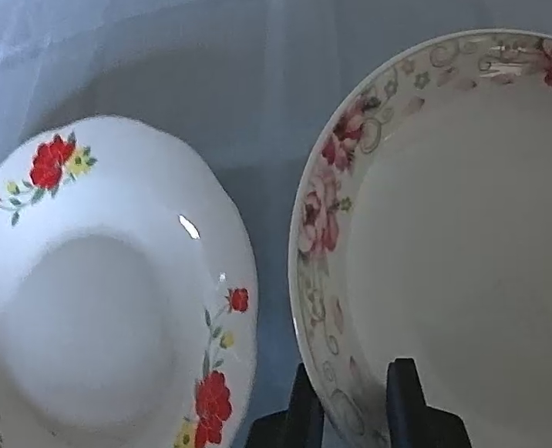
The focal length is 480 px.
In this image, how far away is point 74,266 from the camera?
0.205 meters

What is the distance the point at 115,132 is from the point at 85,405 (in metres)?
0.115

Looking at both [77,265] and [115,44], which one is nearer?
[77,265]

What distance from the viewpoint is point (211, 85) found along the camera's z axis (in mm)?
225

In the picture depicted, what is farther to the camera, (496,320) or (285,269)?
(285,269)

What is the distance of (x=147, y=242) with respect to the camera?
0.196m

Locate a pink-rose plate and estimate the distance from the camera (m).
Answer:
(530, 278), 0.144 m

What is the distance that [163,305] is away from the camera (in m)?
0.187

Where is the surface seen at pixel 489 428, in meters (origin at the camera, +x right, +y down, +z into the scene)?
(0.068, 0.067, 0.133)

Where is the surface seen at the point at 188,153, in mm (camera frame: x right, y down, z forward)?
(-33, -27, 176)

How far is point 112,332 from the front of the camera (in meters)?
0.190

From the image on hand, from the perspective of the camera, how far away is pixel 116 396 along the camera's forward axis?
180mm

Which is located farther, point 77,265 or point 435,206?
point 77,265

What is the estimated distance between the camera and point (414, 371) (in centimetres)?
10.9

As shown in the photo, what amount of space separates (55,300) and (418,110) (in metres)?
0.175

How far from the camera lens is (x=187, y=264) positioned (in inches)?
7.10

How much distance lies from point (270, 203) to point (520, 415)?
125mm

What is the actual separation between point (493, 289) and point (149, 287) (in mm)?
134
